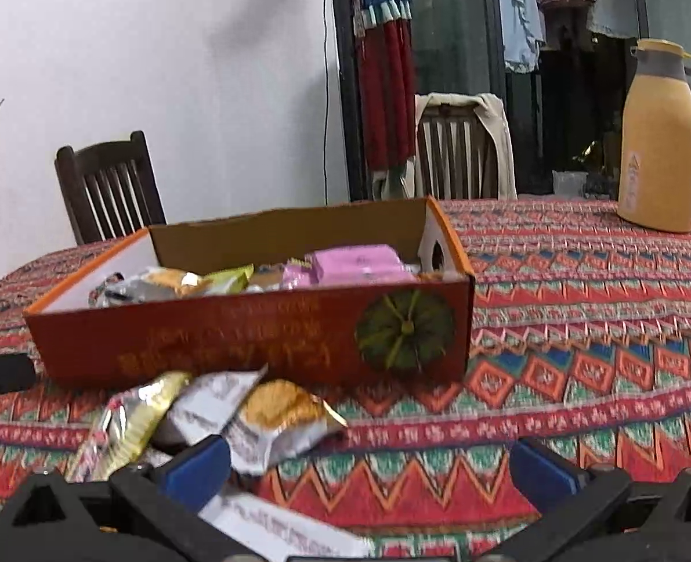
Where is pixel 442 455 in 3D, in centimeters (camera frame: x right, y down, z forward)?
(5.0, 8.8, 20.4)

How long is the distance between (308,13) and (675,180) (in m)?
1.794

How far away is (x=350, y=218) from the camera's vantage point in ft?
1.486

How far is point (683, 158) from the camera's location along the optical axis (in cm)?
49.3

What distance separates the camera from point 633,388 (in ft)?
0.744

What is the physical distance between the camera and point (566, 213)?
638 mm

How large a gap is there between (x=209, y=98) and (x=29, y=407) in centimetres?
184.9

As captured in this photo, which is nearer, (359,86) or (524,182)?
(359,86)

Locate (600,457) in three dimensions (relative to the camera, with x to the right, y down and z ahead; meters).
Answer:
(0.132, 0.088, 0.181)

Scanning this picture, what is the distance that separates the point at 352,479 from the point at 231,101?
1.999m

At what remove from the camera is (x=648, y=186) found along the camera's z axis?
1.762 ft

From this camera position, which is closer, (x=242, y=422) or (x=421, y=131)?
(x=242, y=422)

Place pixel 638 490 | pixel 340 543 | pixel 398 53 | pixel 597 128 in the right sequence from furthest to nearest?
pixel 597 128
pixel 398 53
pixel 340 543
pixel 638 490

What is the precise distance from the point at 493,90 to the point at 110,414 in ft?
7.070

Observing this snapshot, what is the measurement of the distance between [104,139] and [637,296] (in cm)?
128.3

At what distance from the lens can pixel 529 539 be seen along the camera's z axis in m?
0.056

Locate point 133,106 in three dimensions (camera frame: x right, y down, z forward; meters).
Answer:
(-0.690, -0.587, 1.209)

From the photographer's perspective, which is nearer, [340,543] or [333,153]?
[340,543]

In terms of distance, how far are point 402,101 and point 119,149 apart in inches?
38.49

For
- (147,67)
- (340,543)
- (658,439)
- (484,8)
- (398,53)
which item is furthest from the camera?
(484,8)

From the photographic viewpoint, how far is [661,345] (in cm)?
26.6

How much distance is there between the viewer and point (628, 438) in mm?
189

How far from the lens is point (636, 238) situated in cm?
50.4
